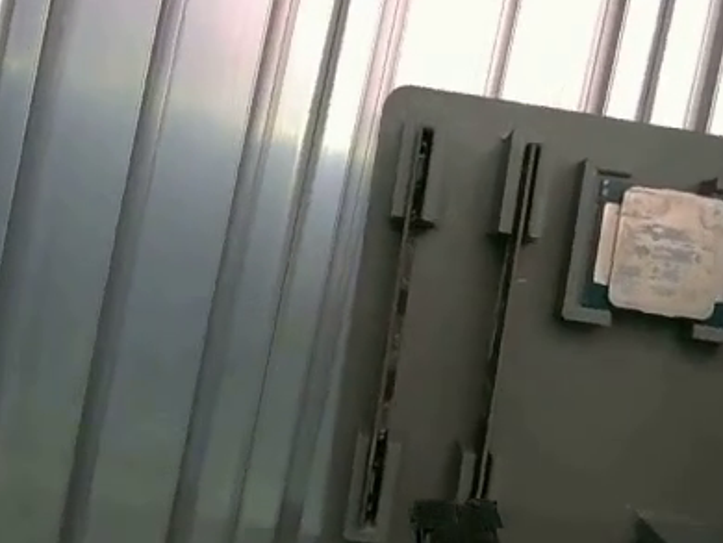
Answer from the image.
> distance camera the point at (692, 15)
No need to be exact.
Roughly 268 mm.
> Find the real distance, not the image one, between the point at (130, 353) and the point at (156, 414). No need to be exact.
That's roughly 25 mm.
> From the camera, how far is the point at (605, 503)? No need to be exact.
It's about 261 mm away.
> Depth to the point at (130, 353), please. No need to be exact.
276 mm or so.
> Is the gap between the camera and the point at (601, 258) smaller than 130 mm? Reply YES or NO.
NO
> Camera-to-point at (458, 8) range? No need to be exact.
I'd estimate 272 mm.
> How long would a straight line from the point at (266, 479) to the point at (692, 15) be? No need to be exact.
~237 mm
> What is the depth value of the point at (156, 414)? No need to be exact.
Around 276 mm.
